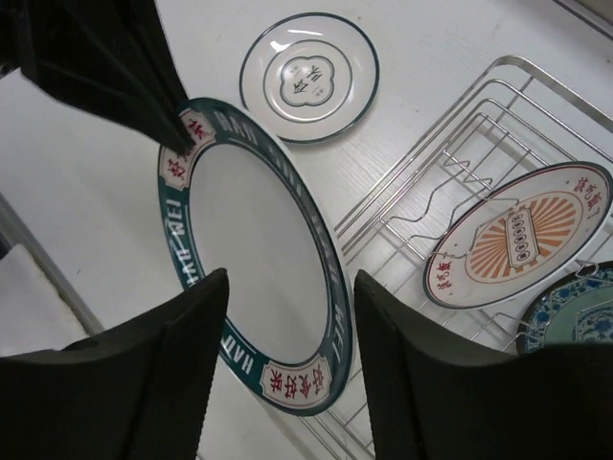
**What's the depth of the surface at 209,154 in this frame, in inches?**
Looks like 8.4 in.

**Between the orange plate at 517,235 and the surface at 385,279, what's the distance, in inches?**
6.0 in or so.

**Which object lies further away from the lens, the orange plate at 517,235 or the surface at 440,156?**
The surface at 440,156 sits farther back.

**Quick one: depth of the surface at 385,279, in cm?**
Around 44.2 cm.

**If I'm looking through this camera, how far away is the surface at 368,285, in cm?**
It's 12.5 cm away.

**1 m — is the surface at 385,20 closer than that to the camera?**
yes

